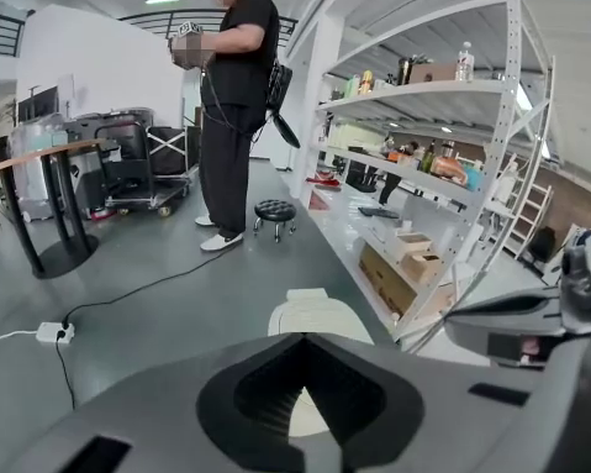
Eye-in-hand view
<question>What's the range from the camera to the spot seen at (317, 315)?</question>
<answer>415 mm</answer>
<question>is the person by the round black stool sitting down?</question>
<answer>no, they're standing</answer>
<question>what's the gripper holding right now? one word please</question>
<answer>nothing</answer>
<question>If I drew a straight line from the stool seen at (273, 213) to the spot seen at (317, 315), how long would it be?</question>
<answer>1010 mm</answer>
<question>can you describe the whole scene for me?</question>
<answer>it's an indoor workshop or lab space with a grey-green floor, seen through a wide-angle camera with a dark gripper at the bottom. a person in dark clothes stands near a small black stool, with carts and a wooden-topped table off to the left. on the right there's a tall white shelving unit holding bottles, boxes and other odds and ends.</answer>
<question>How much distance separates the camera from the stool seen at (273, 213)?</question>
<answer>1336 mm</answer>
